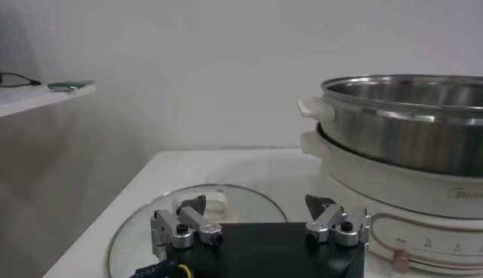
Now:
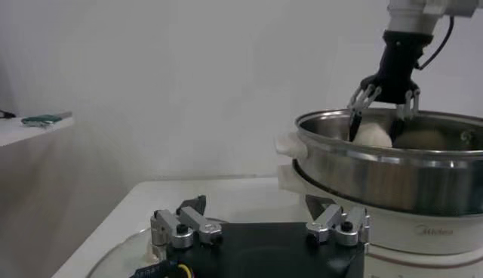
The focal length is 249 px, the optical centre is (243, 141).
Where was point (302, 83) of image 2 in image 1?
[325, 49]
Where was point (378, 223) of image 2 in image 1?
[407, 186]
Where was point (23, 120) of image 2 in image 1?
[49, 85]
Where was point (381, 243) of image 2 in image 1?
[408, 206]
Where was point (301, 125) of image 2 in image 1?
[327, 88]
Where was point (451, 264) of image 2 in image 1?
out of view
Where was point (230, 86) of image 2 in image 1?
[250, 53]
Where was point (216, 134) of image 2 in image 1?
[235, 103]
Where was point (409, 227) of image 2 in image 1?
[440, 190]
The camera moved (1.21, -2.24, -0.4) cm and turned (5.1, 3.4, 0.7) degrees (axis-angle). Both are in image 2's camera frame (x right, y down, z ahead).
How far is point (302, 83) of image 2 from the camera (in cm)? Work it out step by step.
Same point in image 1: (325, 49)
Lens distortion: small
With the camera's turn undone = (325, 49) rotated by (-5.1, -3.4, -0.7) degrees = (306, 74)
Shift in y = 74 - 83 = -9 px, too small to triangulate
Estimated depth: about 66.0 cm
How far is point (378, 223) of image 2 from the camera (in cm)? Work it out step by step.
Same point in image 1: (407, 186)
Lens distortion: small
With the camera's turn undone = (407, 186) rotated by (-5.1, -3.4, -0.7) degrees = (390, 205)
Shift in y = 205 - 223 = -18 px
Pixels from centre = 205 - 141 = 64 px
Depth = (focal length * move down - pixels from centre * move ahead) / shift = (249 * (-2.24) - 64 * (-0.4)) / (-18) = (-557.76 - (-25.6)) / (-18) = -532.16 / (-18) = 29.6 cm
